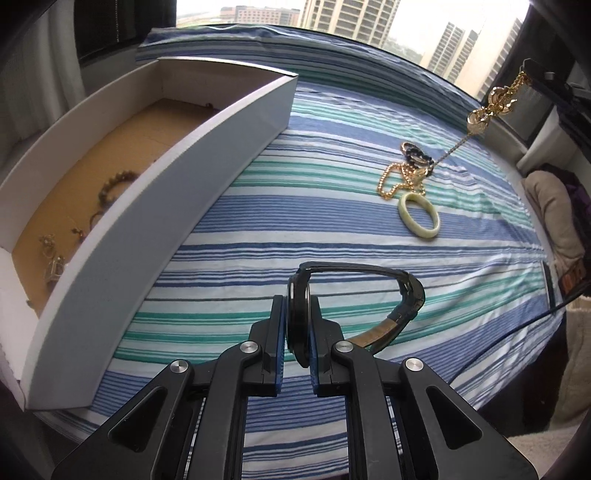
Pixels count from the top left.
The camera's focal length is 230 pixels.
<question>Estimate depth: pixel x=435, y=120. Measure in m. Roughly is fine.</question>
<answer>0.55 m</answer>
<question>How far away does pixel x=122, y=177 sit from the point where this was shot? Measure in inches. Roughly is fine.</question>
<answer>9 in</answer>
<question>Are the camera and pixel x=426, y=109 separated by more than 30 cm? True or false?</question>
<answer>true</answer>
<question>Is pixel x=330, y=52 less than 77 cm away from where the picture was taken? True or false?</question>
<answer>true</answer>
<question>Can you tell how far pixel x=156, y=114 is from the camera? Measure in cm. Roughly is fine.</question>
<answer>33 cm</answer>
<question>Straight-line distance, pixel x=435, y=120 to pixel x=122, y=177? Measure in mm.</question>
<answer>819 mm</answer>
